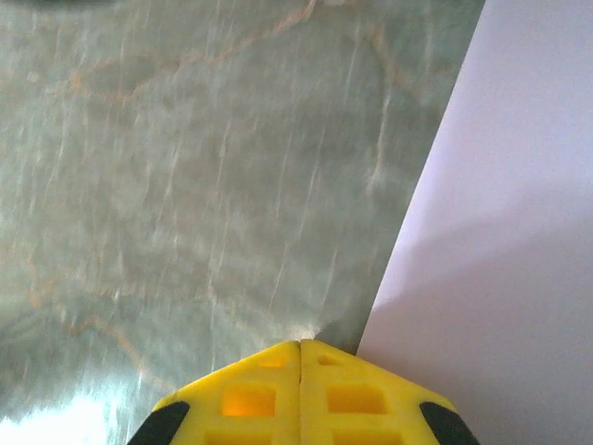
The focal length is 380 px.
The range from the camera to the spot at pixel (178, 269) is 5 inches.
The range from the camera to the spot at pixel (403, 11) is 3 inches.
The range from the camera to the spot at pixel (67, 334) is 6 inches.
